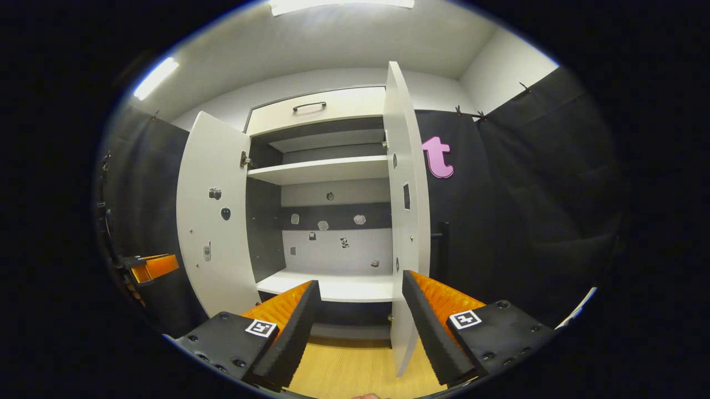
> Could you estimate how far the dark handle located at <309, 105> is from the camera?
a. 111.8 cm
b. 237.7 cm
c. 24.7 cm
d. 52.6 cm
d
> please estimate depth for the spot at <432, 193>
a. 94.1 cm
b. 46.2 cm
a
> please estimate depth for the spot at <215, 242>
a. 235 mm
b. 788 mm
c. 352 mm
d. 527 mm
c
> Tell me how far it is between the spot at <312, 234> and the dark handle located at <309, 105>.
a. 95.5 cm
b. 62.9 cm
b
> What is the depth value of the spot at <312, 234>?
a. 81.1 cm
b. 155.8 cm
a
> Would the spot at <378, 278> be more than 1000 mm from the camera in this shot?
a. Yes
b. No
b
